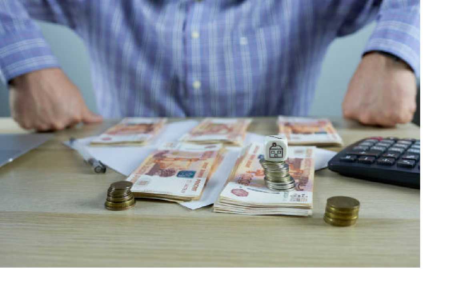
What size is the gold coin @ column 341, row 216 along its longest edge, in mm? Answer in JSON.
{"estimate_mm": 23}

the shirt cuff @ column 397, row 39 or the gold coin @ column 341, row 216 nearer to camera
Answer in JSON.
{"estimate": "gold coin"}

